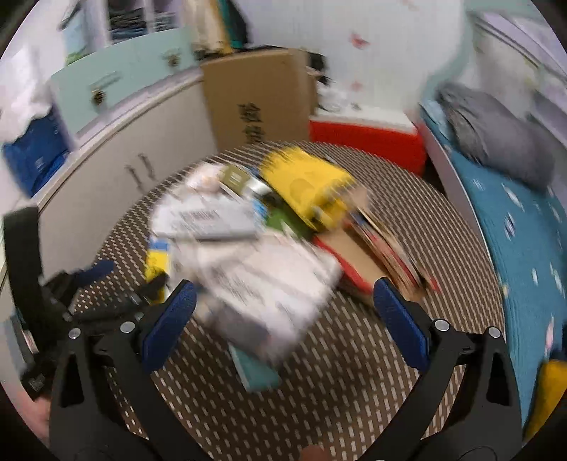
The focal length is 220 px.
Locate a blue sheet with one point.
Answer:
[525,227]

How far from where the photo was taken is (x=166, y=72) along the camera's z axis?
68.8cm

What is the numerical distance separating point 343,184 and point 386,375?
0.184 metres

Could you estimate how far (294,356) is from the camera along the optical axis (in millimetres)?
161

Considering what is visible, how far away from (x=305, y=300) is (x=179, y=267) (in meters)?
0.106

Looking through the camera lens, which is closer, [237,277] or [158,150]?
[237,277]

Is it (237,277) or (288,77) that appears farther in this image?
(288,77)

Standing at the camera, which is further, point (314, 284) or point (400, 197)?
point (400, 197)

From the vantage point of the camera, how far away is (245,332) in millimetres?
145

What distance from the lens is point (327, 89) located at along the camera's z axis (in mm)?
1166

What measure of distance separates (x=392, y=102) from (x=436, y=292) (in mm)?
1566

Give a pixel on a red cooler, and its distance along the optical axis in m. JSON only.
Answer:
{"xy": [365, 138], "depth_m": 1.222}

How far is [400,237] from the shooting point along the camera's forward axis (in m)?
0.235

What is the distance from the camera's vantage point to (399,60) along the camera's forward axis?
3.391 ft

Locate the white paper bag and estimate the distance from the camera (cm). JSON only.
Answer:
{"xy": [269, 280], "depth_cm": 16.7}

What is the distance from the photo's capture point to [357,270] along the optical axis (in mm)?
178

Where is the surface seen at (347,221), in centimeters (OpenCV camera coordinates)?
(6.3, 0.3, 21.5)

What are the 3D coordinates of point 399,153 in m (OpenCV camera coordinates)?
(0.734, -0.418, 1.225)

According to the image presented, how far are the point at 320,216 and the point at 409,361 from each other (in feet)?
0.504

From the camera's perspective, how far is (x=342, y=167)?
32.8 cm
